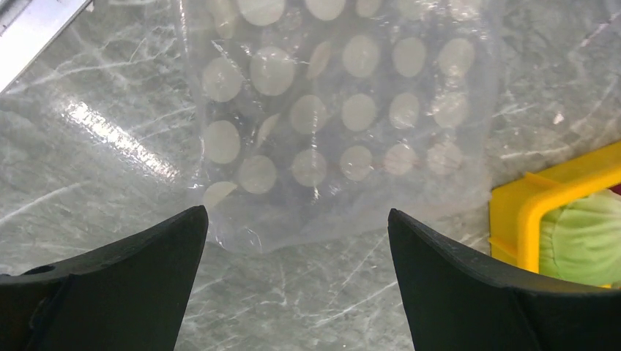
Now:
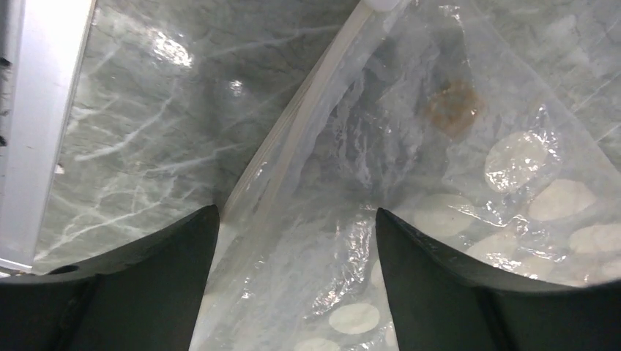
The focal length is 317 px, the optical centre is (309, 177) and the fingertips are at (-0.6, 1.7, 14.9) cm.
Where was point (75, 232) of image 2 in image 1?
[69, 69]
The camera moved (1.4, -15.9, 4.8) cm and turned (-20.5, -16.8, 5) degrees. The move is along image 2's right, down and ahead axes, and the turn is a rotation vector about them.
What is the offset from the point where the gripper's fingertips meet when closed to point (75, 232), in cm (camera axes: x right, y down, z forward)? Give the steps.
Same point in image 1: (69, 69)
Lens distortion: small
With the camera's turn undone = (69, 69) rotated by (20.5, 16.8, -5) degrees = (151, -28)
Disparity in y = -28 - 232 = -260 px
Pixels from centre = -28 - 177 = -205 px
Depth = (focal length * move down - pixels from centre * move ahead) / disparity = (317 * (-15.9) - (-205) * 4.8) / (-260) = (-5040.3 - (-984)) / (-260) = -4056.3 / (-260) = 15.6 cm
Right of the camera ~ -11.7 cm
Down from the camera ~ 2.7 cm
Offset = (right, down, depth) - fingertips = (-11.7, 2.7, 15.6) - (-0.6, 1.7, 14.9) = (-11.1, 1.0, 0.7) cm
If I closed now, would that point be between the fingertips? no
